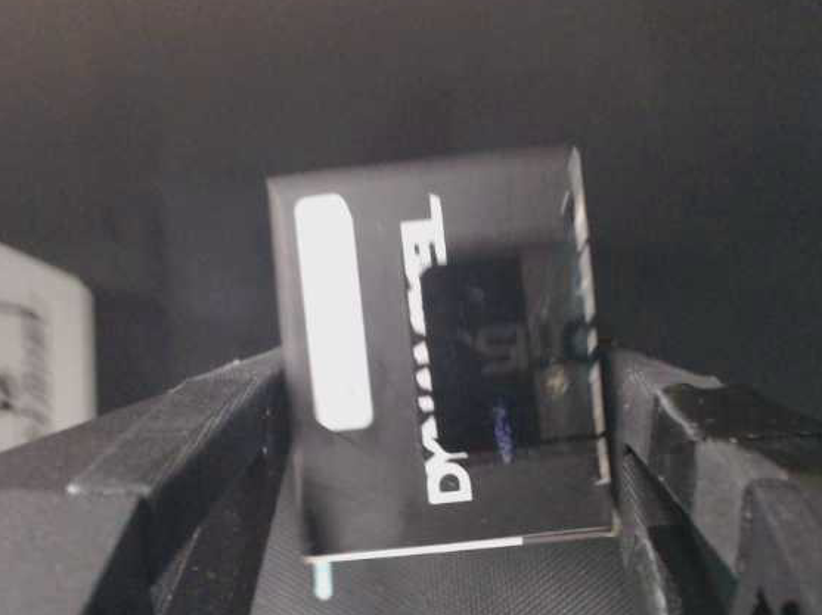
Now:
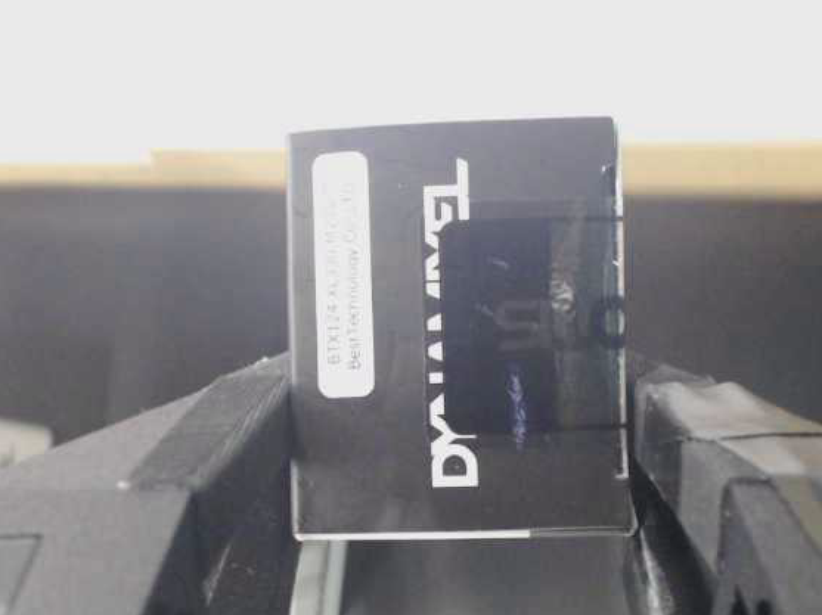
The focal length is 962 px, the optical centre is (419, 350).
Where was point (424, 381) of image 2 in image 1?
moved
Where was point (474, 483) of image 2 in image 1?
moved
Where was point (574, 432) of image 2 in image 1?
moved
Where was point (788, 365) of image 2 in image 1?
[711, 63]
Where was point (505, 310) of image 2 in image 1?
moved
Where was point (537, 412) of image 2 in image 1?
moved
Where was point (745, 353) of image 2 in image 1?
[651, 56]
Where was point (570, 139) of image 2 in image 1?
moved
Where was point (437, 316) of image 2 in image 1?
moved
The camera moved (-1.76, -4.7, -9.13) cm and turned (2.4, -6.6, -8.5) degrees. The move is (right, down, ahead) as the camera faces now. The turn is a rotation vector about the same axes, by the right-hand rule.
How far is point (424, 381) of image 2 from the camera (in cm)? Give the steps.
In image 1: it moved, so can't triangulate
Depth ~ 13.2 cm
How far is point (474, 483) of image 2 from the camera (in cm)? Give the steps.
In image 1: it moved, so can't triangulate
Depth ~ 13.1 cm
